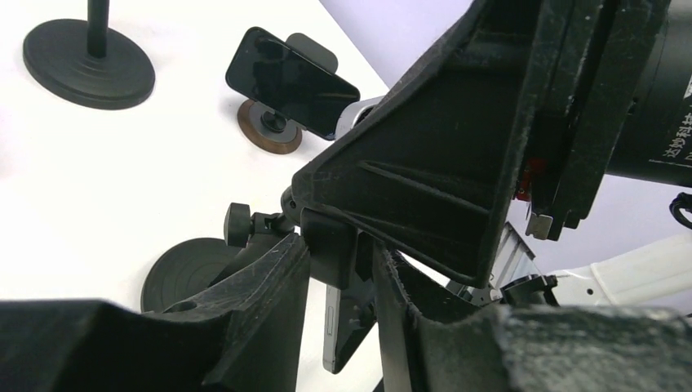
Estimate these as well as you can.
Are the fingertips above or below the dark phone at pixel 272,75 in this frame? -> below
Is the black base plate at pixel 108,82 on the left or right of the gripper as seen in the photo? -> left
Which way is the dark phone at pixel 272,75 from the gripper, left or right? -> left
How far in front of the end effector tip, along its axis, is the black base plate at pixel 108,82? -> 24 centimetres
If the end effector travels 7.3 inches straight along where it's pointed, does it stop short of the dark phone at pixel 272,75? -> yes
